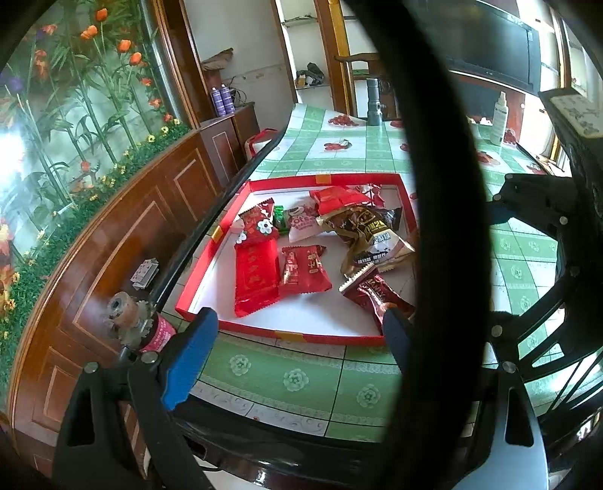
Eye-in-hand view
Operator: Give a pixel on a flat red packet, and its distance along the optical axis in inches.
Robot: (256, 279), 9.7 in
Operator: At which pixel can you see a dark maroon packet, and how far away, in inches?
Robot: (377, 296), 8.1 in
